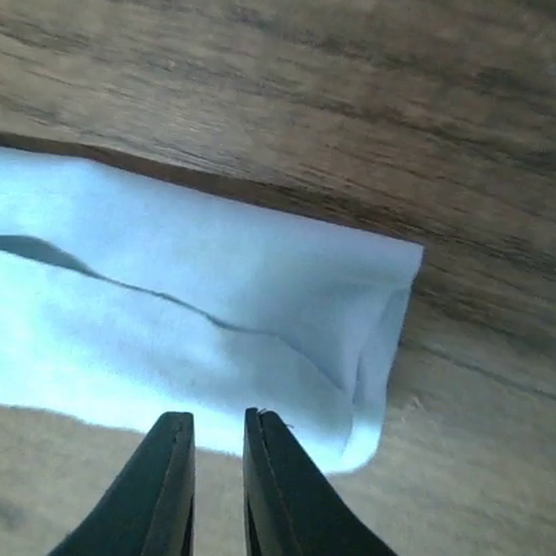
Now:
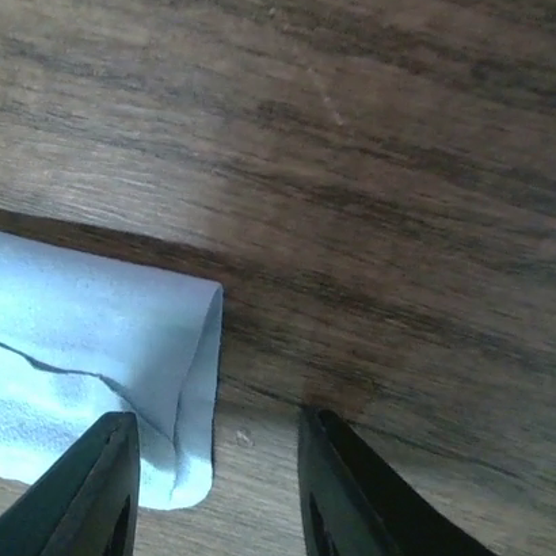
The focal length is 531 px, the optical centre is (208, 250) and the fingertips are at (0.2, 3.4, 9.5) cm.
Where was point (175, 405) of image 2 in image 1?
[356, 365]
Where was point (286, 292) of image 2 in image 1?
[482, 256]
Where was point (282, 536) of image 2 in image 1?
[440, 504]
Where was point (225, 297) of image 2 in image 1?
[418, 261]
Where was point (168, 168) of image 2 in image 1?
[377, 133]
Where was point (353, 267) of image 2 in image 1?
out of view
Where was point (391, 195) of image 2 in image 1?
out of view
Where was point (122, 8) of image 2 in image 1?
out of view
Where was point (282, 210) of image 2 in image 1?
[489, 176]
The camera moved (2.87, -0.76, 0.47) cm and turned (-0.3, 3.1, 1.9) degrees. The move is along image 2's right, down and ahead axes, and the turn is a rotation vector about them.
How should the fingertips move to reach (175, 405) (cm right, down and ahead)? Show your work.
Same point in image 1: (356, 365)
Lens distortion: small
Corrected for the turn = (356, 365) rotated by (0.3, -3.1, -1.9) degrees = (329, 356)
Shift in x = 329 − 175 = 154 px
Pixels from centre = 329 − 208 = 121 px
Depth = (focal length × move right − pixels from centre × move ahead) / shift = (531 × 2.87 − 121 × 0.47) / 154 = (1523.97 − 56.87) / 154 = 1467.1 / 154 = 9.5 cm
Right of the camera = (x − centre x) × depth / focal length = (175 − 208) × 9.5 / 531 = -0.6 cm
Down from the camera = (y − centre y) × depth / focal length = (405 − 250) × 9.5 / 531 = 2.8 cm
Offset = (right, down, depth) − fingertips = (-0.6, 2.8, 9.5) − (0.2, 3.4, 9.5) = (-0.8, -0.6, 0.0) cm
If I closed now, would that point be between the fingertips? yes
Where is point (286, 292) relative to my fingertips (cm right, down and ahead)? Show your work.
Same point in image 1: (482, 256)
Lens distortion: small
Corrected for the turn = (482, 256) rotated by (0.3, -3.1, -1.9) degrees = (447, 245)
Shift in x = 447 − 286 = 161 px
Pixels from centre = 447 − 208 = 239 px
Depth = (focal length × move right − pixels from centre × move ahead) / shift = (531 × 2.87 − 239 × 0.47) / 161 = (1523.97 − 112.33) / 161 = 1411.64 / 161 = 8.8 cm
Right of the camera = (x − centre x) × depth / focal length = (286 − 208) × 8.8 / 531 = 1.3 cm
Down from the camera = (y − centre y) × depth / focal length = (292 − 250) × 8.8 / 531 = 0.7 cm
Offset = (right, down, depth) − fingertips = (1.3, 0.7, 8.8) − (0.2, 3.4, 9.5) = (1.1, -2.7, -0.7) cm
If I closed now, would that point be between the fingertips? no
